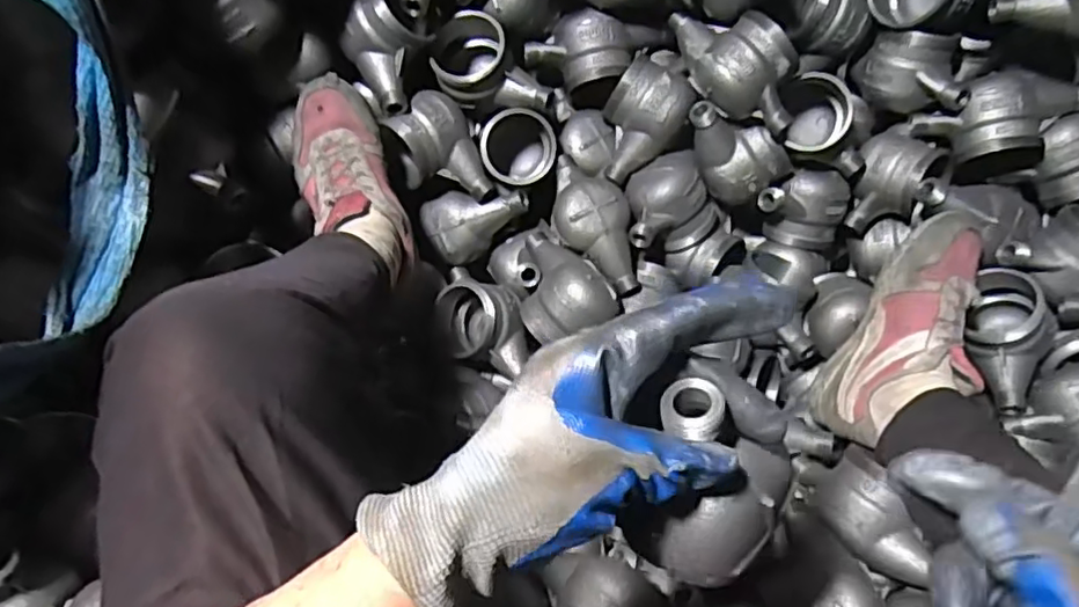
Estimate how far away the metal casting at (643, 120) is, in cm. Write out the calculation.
Edge pixels: (671, 70), (607, 177)
Actual size ≈ 13.5 cm
Size in the image = √((671 − 607)² + (177 − 70)²) = 125 px
Focal length ≈ 700 px
Depth = focal length × actual size ÷ size in the image = 700 × 13.5 ÷ 125 = 75.6 cm
